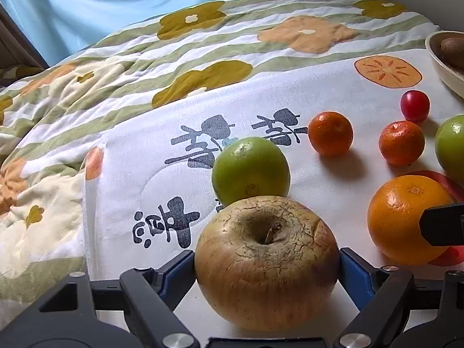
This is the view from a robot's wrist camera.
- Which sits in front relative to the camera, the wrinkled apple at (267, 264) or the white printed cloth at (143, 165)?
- the wrinkled apple
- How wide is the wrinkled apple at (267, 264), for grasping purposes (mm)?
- 64 mm
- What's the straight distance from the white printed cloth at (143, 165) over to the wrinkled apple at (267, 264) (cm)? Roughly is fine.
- 19 cm
